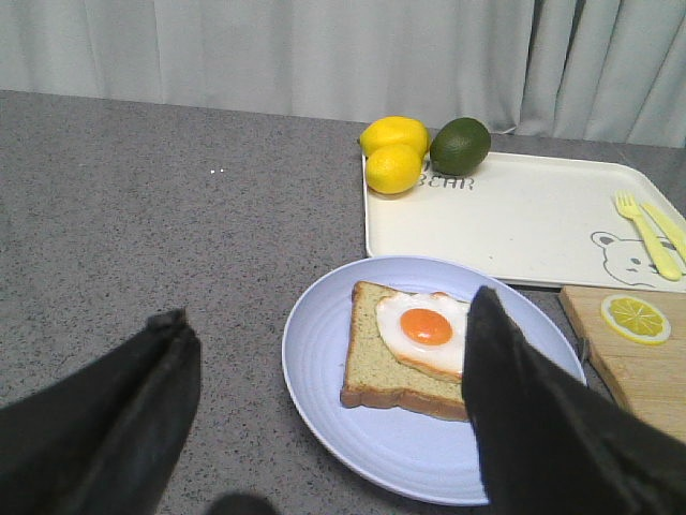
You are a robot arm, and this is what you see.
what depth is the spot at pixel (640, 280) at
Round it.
About 21 inches.
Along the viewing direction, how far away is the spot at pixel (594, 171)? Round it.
About 28 inches.
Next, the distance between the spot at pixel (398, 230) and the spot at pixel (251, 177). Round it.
About 7 inches.
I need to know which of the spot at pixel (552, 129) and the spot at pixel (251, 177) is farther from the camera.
The spot at pixel (552, 129).
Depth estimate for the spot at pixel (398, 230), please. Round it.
About 22 inches.
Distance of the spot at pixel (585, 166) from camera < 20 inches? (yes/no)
No.
